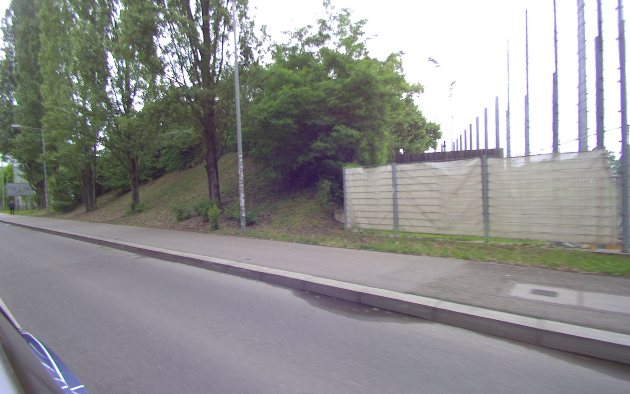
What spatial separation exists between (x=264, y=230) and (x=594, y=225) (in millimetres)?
9312

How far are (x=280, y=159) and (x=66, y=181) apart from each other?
3054 cm

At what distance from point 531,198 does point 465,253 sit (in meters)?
2.59

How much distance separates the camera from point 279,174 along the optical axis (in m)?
14.7

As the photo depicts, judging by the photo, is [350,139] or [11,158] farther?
[11,158]

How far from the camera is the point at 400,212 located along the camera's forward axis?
9.82 metres

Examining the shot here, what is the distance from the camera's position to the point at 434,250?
23.6 feet

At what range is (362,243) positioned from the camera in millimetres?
8612

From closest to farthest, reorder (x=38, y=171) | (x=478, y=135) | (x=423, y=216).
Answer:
(x=423, y=216)
(x=478, y=135)
(x=38, y=171)

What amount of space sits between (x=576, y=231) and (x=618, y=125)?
2.27m

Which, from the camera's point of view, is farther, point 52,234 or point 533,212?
point 52,234

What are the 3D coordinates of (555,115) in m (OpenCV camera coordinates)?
(7.16, -2.28, 9.56)

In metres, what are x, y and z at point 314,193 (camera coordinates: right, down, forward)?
(0.20, -0.09, 15.00)

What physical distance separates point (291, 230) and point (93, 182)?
25979 mm

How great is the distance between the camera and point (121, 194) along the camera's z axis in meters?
31.1

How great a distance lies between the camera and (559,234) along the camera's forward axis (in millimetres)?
7374

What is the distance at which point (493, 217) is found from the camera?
821cm

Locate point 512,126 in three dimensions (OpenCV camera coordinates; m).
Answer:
(8.47, -2.82, 13.70)

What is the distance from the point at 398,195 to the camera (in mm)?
9848

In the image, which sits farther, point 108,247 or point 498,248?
point 108,247

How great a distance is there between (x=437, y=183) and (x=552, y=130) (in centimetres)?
398

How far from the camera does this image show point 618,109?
6771mm

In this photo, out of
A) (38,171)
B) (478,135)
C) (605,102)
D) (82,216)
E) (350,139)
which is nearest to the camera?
(605,102)
